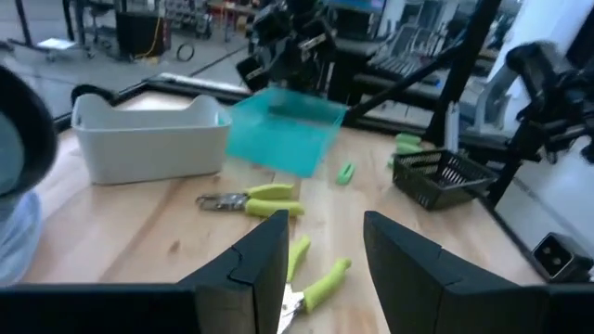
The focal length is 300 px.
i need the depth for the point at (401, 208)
That's 46.1 cm.

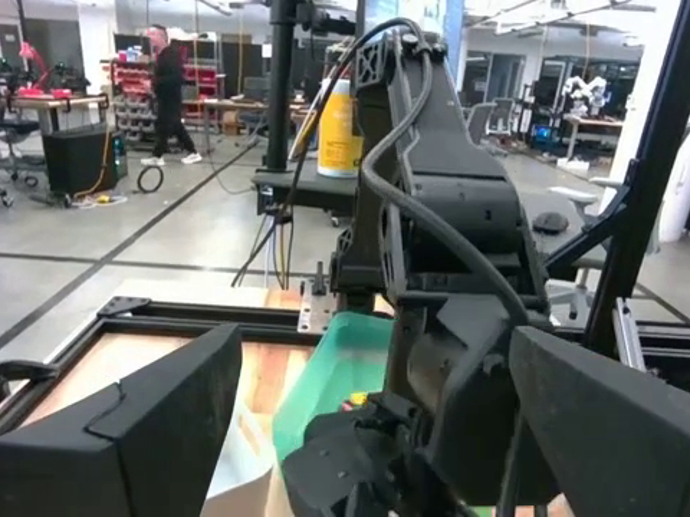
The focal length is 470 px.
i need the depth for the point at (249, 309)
That's 72.0 cm.

